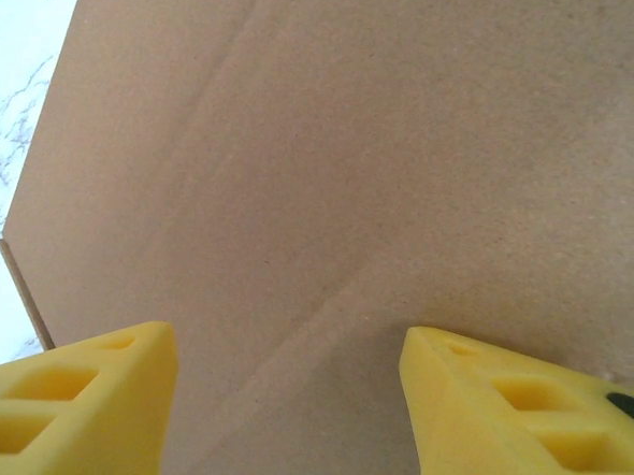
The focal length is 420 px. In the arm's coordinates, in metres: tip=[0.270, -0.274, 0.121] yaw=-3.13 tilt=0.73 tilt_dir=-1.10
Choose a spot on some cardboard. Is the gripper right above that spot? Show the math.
Cardboard: at (296, 160)
Where the gripper would land: (315, 336)
Error right in the picture ≈ -0.002 m
Error up in the picture ≈ 0.045 m
Picture right, in the arm's axes = (cos(yaw), sin(yaw)) = (cos(-3.13), sin(-3.13)) = (-1.000, -0.012)
Picture up, in the arm's axes = (-sin(yaw), cos(yaw)) = (0.012, -1.000)
Move = error right · picture right + error up · picture up = -0.002 · (-1.000, -0.012) + 0.045 · (0.012, -1.000) = (0.003, -0.045) m
New position = tip + move = (0.270, -0.274) + (0.003, -0.045) = (0.273, -0.319) m
Distance to move = √(0.003² + (-0.045)²) = 0.045 m
Lined up (within 0.02 m)? 0.045 ≥ 0.02, so no
